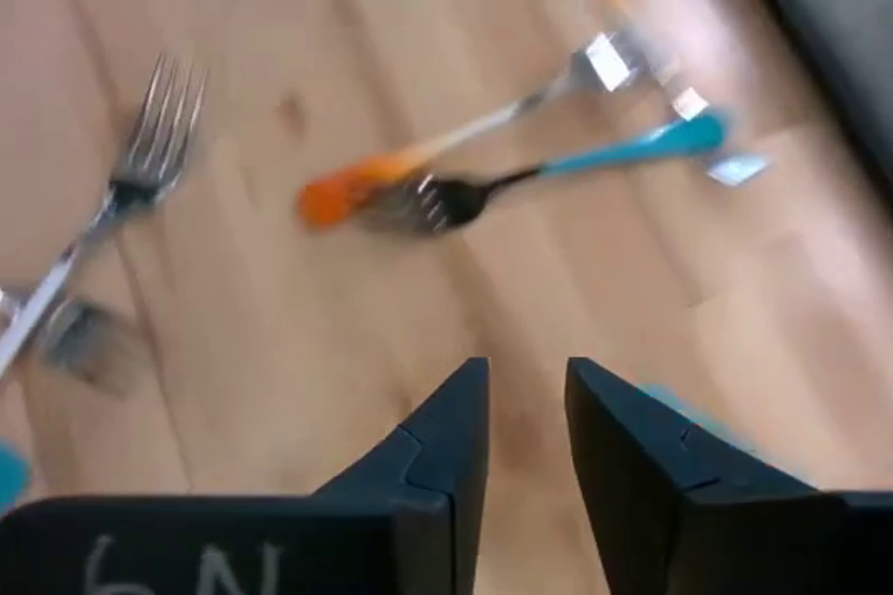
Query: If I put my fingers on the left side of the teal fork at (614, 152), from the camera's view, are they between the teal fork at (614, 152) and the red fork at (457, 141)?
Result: Yes.
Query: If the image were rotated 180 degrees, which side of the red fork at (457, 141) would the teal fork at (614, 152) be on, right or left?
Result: Left.
